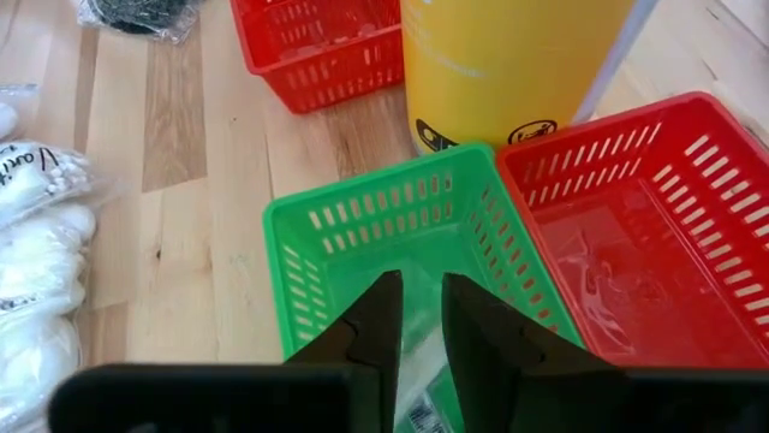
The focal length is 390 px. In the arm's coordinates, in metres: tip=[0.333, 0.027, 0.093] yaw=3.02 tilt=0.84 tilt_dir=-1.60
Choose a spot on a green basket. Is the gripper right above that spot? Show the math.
Green basket: pixel (421, 218)
Spot straight below the gripper: (425, 342)
Gap right in the image ≈ 0.001 m
Gap up in the image ≈ 0.069 m
Image right, in the arm's axes = (cos(yaw), sin(yaw)) = (cos(3.02), sin(3.02)) = (-0.993, 0.121)
Image up, in the arm's axes = (-sin(yaw), cos(yaw)) = (-0.121, -0.993)
Move = gap right × image right + gap up × image up = 0.001 × (-0.993, 0.121) + 0.069 × (-0.121, -0.993) = (-0.009, -0.068) m
Goal = tip + move = (0.333, 0.027) + (-0.009, -0.068) = (0.324, -0.041) m
Distance to move = √((-0.009)² + (-0.068)²) = 0.069 m
Lined up (within 0.02 m)? 0.069 ≥ 0.02, so no
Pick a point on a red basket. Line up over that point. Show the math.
Red basket: pixel (314, 34)
Spot straight below the gripper: (425, 342)
Gap right in the image ≈ -0.079 m
Gap up in the image ≈ 0.241 m
Image right, in the arm's axes = (cos(yaw), sin(yaw)) = (cos(3.02), sin(3.02)) = (-0.993, 0.121)
Image up, in the arm's axes = (-sin(yaw), cos(yaw)) = (-0.121, -0.993)
Move = gap right × image right + gap up × image up = -0.079 × (-0.993, 0.121) + 0.241 × (-0.121, -0.993) = (0.049, -0.249) m
Goal = tip + move = (0.333, 0.027) + (0.049, -0.249) = (0.382, -0.222) m
Distance to move = √(0.049² + (-0.249)²) = 0.254 m
Lined up to begin with (within 0.02 m)? 0.254 ≥ 0.02, so no
